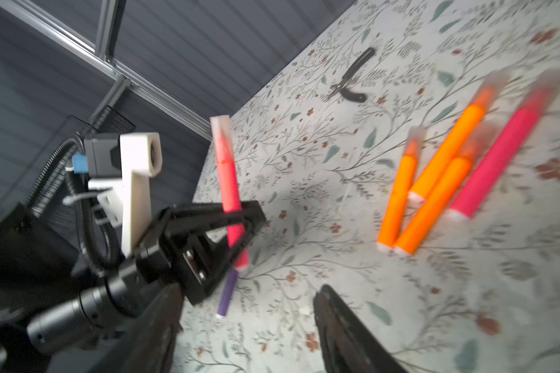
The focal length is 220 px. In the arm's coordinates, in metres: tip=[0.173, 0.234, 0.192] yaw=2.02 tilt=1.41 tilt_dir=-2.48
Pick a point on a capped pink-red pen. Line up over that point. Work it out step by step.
Capped pink-red pen: at (229, 181)
Spot straight below the gripper: (428, 356)
Offset right in the picture: about -0.030 m
Offset up in the picture: about 0.095 m
Picture right, in the arm's axes = (cos(yaw), sin(yaw)) = (cos(2.02), sin(2.02)) = (-0.434, 0.901)
Picture up, in the arm's axes = (-sin(yaw), cos(yaw)) = (-0.901, -0.434)
Move = offset right * picture right + offset up * picture up = -0.030 * (-0.434, 0.901) + 0.095 * (-0.901, -0.434) = (-0.073, -0.068) m
Target = tip + move = (0.173, 0.234) + (-0.073, -0.068) = (0.100, 0.166) m
Length of the move = sqrt((-0.073)^2 + (-0.068)^2) = 0.100 m
Already lined up (within 0.02 m)? 0.100 >= 0.02, so no
